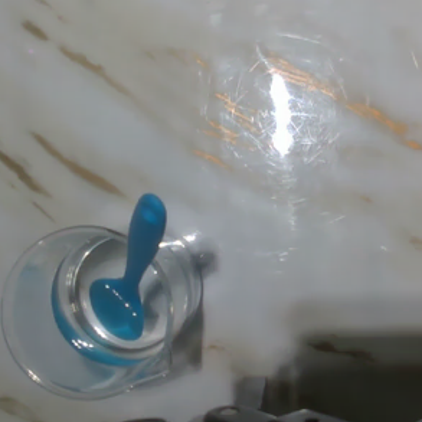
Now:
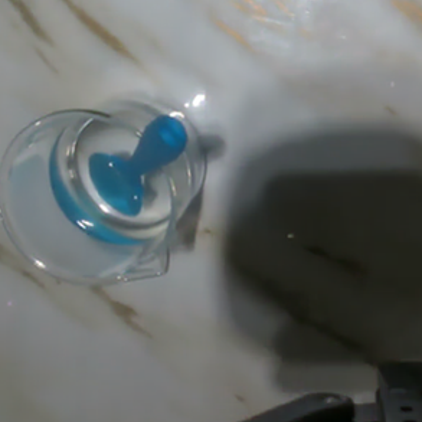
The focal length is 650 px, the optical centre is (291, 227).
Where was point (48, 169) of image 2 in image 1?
[50, 300]
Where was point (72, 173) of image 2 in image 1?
[74, 307]
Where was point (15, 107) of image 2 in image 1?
[17, 259]
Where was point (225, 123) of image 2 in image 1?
[214, 239]
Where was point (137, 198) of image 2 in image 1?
[138, 320]
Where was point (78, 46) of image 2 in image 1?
[72, 193]
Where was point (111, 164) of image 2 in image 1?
[110, 288]
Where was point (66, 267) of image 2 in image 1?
[76, 397]
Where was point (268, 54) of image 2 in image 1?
[244, 169]
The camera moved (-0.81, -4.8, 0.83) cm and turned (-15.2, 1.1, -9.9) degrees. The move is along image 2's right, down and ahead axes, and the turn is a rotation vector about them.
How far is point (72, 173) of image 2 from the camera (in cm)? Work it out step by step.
Same point in image 1: (74, 307)
Lens distortion: small
Without the rotation = (74, 307) rotated by (15.2, -1.1, 9.9) degrees = (62, 94)
Disparity in y = 94 - 173 = -79 px
Pixels from centre = 94 - 227 = -133 px
Depth = (focal length * move down - pixels from centre * move ahead) / disparity = (650 * (-4.8) - (-133) * 0.83) / (-79) = (-3120 - (-110.39)) / (-79) = -3009.61 / (-79) = 38.1 cm
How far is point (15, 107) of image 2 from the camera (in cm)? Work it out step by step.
Same point in image 1: (17, 259)
Lens distortion: small
Without the rotation = (17, 259) rotated by (15.2, -1.1, 9.9) degrees = (7, 33)
Disparity in y = 33 - 107 = -74 px
Pixels from centre = 33 - 227 = -194 px
Depth = (focal length * move down - pixels from centre * move ahead) / disparity = (650 * (-4.8) - (-194) * 0.83) / (-74) = (-3120 - (-161.02)) / (-74) = -2958.98 / (-74) = 40.0 cm
